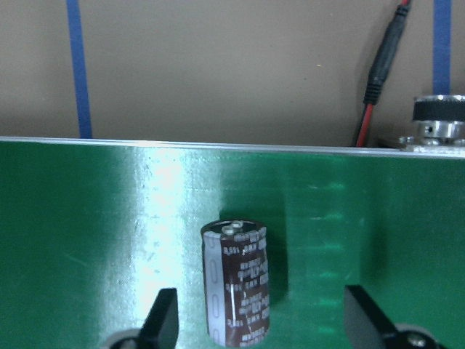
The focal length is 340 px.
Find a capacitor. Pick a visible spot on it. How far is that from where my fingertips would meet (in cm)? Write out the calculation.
Where the fingertips would meet: pixel (259, 298), depth ≈ 16.0 cm
Capacitor: pixel (233, 243), depth ≈ 14.4 cm
Forward = object depth - fingertip depth = 14.4 - 16.0 = -1.6 cm
Right of the fingertips ≈ -1.2 cm
Down from the fingertips ≈ -2.9 cm
Distance = √(forward² + right² + down²) = √((-1.6)² + (-1.2)² + (-2.9)²) = 3.5 cm
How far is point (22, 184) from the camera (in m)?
0.19
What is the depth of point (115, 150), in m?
0.17
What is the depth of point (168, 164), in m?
0.17
